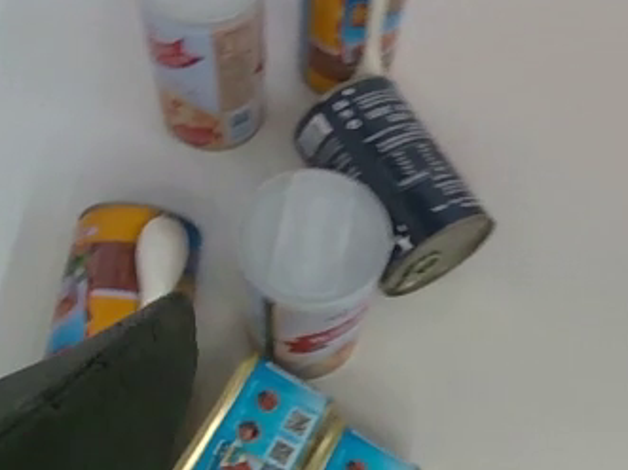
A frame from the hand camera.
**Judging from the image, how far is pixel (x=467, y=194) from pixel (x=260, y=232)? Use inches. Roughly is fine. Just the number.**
5

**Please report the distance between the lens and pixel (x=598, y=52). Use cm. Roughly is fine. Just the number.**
53

